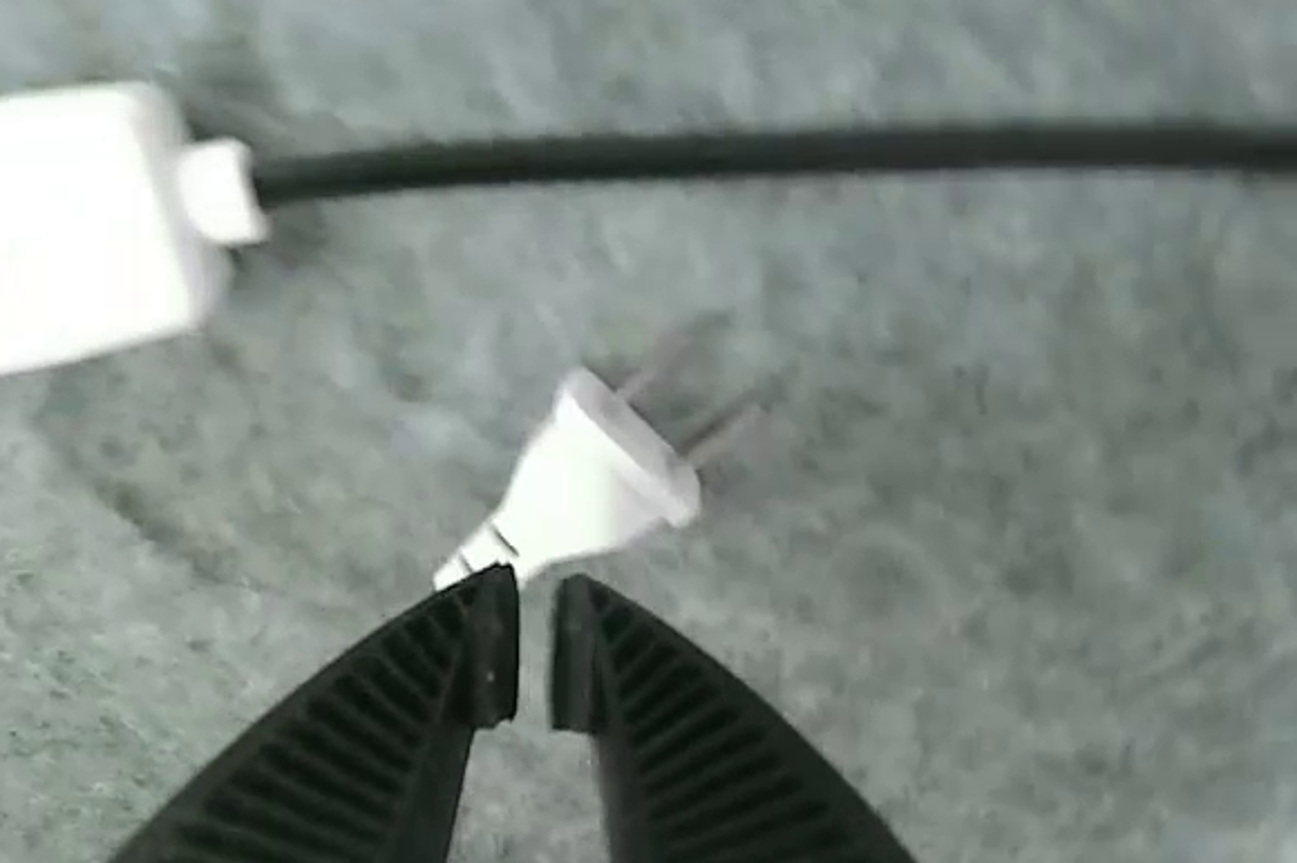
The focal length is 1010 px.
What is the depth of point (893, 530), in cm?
15.2
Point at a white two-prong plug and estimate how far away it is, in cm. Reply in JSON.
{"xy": [598, 481], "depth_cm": 13.7}
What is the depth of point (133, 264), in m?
0.120
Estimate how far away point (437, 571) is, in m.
0.162
